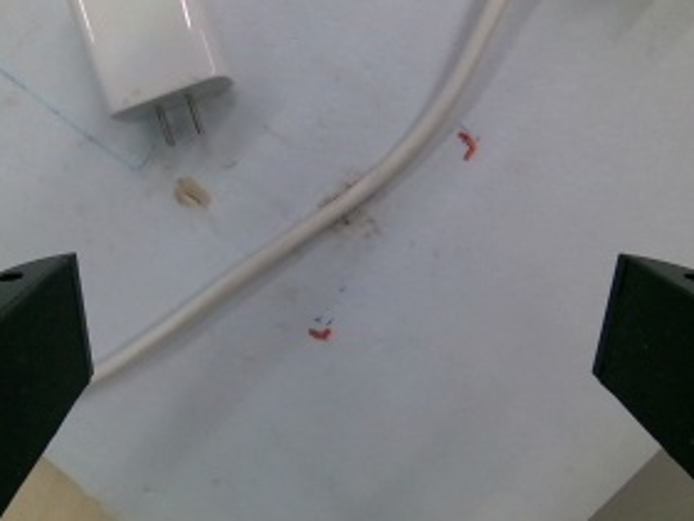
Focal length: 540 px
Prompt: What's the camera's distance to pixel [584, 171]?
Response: Looks like 0.220 metres.

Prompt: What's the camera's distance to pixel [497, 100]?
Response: Looks like 0.216 metres.

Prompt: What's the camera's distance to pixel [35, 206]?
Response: Looks like 0.218 metres.

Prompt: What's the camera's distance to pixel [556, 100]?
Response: Looks like 0.216 metres.

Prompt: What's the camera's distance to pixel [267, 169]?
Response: Looks like 0.218 metres.

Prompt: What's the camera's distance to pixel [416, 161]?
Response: Looks like 0.218 metres.

